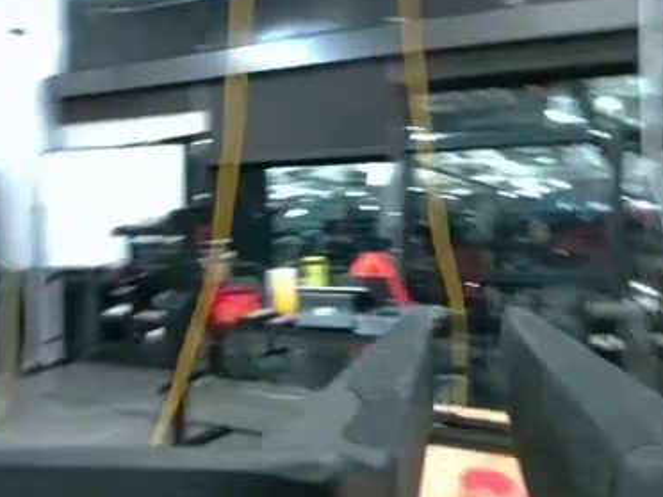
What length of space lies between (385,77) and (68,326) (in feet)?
10.62

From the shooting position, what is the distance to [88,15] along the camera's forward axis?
4.42 meters

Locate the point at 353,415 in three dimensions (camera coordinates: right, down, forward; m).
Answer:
(0.003, 0.019, 0.066)

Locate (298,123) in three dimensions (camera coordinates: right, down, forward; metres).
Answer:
(-0.200, -0.806, 3.760)

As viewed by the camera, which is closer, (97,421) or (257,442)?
(257,442)

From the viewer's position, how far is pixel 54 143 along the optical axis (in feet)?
15.00

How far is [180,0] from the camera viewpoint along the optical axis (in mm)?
4079

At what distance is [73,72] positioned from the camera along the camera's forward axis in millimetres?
4471

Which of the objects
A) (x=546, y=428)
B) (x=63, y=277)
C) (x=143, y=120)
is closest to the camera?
(x=546, y=428)

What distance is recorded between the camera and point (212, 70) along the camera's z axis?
3.99 m

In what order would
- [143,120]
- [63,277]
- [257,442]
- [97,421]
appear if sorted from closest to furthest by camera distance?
[257,442], [97,421], [143,120], [63,277]

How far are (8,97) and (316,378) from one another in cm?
298.5

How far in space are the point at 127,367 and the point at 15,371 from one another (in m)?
0.76

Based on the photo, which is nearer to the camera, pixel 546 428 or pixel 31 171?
pixel 546 428

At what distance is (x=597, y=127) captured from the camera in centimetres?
310.1

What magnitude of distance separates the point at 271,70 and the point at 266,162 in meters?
0.60

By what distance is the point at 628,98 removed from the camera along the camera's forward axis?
3025mm

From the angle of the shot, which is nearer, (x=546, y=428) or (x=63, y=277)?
(x=546, y=428)

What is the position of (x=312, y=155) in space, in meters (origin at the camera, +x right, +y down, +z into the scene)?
(-0.107, -0.595, 3.728)

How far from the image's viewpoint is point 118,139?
4.31m

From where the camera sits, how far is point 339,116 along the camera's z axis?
3.65 metres

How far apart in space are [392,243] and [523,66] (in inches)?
50.69

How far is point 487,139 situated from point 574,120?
519mm
